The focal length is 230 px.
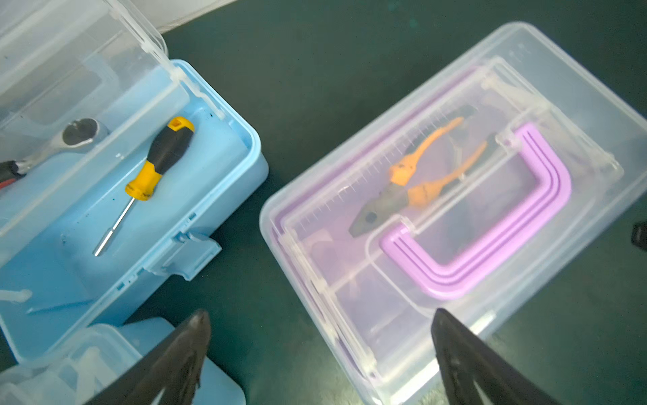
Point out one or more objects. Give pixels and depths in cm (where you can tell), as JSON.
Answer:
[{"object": "purple toolbox", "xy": [546, 45]}, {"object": "open blue toolbox", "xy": [216, 203], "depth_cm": 22.1}]

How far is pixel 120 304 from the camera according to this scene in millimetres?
214

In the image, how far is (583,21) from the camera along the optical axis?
0.300 metres

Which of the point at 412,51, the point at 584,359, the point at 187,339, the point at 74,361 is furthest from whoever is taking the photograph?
the point at 412,51

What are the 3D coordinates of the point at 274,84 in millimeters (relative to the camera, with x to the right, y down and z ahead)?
(-64, -145, 314)

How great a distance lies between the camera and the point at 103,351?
0.178 metres

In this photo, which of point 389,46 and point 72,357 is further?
point 389,46

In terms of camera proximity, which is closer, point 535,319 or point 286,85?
point 535,319

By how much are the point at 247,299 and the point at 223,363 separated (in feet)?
0.212

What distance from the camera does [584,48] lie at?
0.949 ft

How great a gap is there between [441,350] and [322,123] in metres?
0.257

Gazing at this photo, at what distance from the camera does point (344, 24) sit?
32.9 cm

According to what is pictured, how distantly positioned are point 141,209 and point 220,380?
211mm

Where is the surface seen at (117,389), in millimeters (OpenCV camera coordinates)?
(-53, 47, 58)

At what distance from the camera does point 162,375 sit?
0.068 m

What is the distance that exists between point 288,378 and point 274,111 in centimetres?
29.4

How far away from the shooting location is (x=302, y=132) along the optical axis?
295 mm

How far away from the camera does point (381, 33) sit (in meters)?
0.320
